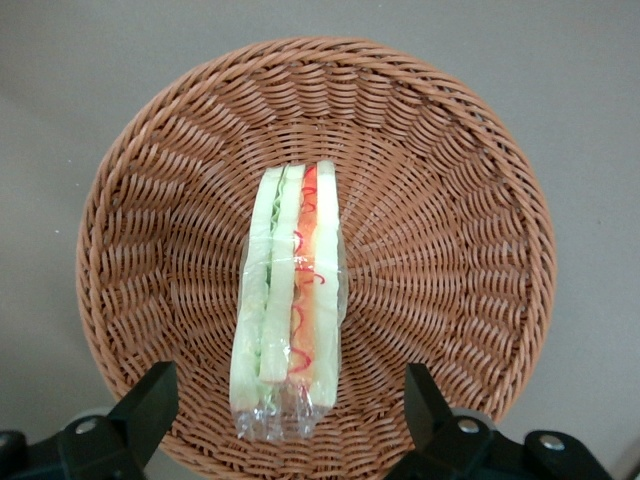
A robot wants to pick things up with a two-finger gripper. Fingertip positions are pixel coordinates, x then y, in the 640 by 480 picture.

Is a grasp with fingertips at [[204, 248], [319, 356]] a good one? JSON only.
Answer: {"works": false, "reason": "finger_hits_object"}

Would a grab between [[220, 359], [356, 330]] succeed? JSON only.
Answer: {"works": true}

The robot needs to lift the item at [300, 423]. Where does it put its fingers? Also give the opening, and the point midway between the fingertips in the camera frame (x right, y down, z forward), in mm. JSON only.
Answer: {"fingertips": [[224, 356], [357, 329]], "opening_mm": 68, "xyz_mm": [-16, 49, 193]}

